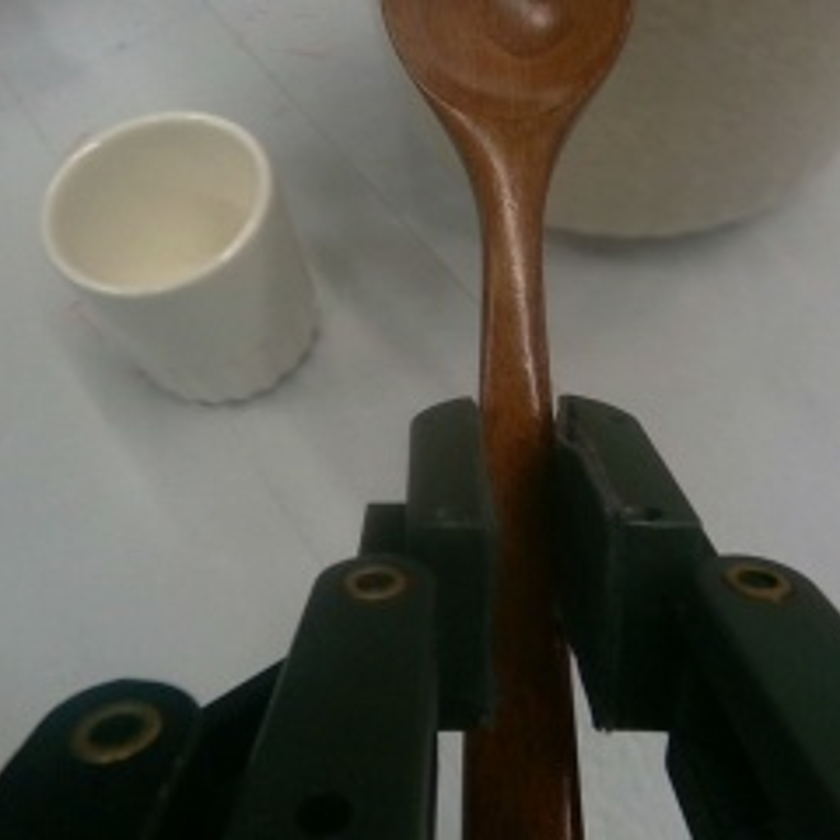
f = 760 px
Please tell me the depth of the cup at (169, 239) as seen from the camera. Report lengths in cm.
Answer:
24 centimetres
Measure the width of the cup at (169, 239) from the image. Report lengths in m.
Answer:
0.06 metres
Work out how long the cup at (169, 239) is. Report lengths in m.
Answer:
0.08 metres
